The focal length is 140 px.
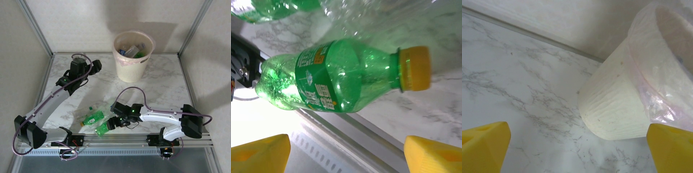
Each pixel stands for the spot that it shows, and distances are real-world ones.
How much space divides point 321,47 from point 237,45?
193 mm

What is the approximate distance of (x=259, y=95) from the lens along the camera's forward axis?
0.146 metres

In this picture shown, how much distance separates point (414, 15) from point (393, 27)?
0.058 feet

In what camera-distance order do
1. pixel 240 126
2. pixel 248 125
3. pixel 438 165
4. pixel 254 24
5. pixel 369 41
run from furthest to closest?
1. pixel 240 126
2. pixel 248 125
3. pixel 254 24
4. pixel 369 41
5. pixel 438 165

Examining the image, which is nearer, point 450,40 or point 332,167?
point 450,40

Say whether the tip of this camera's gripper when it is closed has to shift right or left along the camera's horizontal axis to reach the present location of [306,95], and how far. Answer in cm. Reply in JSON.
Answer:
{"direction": "left", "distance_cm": 3.2}

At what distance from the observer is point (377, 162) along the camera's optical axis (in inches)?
6.99

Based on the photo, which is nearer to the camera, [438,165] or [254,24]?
[438,165]

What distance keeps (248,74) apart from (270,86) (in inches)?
5.15

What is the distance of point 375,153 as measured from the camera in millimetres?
174

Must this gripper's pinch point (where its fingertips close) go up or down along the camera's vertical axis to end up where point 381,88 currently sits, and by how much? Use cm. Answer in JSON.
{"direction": "up", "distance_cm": 3.5}

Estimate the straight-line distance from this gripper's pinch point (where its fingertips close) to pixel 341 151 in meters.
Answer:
0.123

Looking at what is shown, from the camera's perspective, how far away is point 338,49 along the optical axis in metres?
0.102

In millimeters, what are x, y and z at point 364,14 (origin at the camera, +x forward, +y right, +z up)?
(130, 17, 68)

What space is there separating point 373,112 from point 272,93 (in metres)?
0.106

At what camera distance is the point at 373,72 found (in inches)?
3.89

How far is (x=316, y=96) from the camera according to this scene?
0.109m

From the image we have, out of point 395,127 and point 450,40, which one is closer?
point 450,40

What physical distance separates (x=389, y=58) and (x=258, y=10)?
0.122m

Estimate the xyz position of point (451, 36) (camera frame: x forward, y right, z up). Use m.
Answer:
(0.107, 0.080, 0.039)

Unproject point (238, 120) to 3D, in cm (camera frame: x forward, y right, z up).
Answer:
(32.8, -25.1, -7.6)

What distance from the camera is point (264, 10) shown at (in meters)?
0.123

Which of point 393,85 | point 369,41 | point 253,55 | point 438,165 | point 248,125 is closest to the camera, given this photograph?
point 438,165

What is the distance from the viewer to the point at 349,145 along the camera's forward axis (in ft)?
0.623

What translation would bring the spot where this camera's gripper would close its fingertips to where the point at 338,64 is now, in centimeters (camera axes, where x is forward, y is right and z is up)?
(0.5, -0.6, 5.2)

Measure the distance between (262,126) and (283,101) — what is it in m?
0.200

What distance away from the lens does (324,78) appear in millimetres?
101
